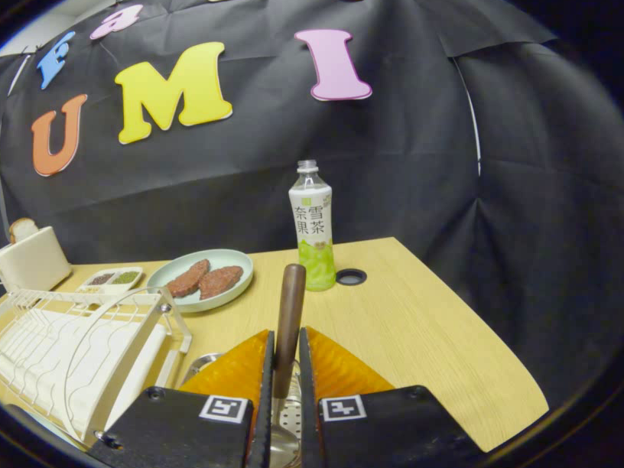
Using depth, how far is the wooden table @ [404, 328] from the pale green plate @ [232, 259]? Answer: About 36.0 cm.
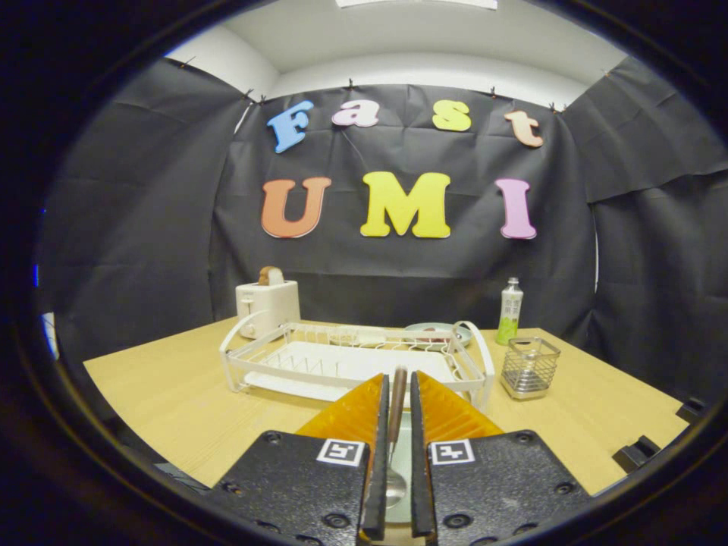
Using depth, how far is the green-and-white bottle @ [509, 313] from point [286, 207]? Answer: About 94.0 cm.
